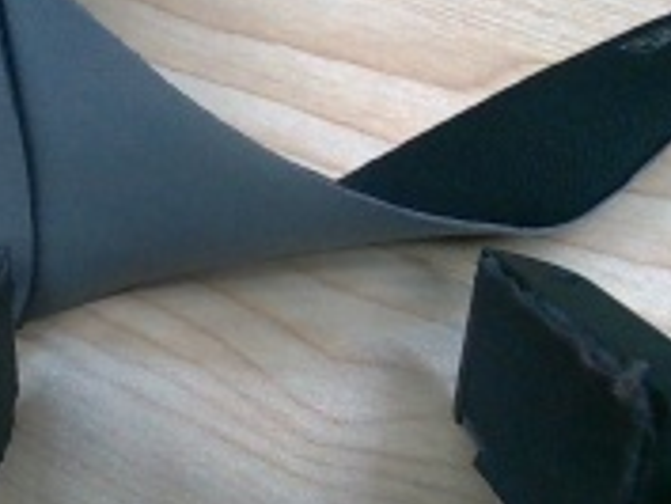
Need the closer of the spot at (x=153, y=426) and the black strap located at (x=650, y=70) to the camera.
The spot at (x=153, y=426)

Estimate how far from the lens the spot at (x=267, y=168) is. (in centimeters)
9.4cm

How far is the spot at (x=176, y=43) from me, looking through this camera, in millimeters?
139mm

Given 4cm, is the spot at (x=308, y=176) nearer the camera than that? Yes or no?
No

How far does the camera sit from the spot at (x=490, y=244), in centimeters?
12.7cm

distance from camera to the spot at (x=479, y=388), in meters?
0.094m

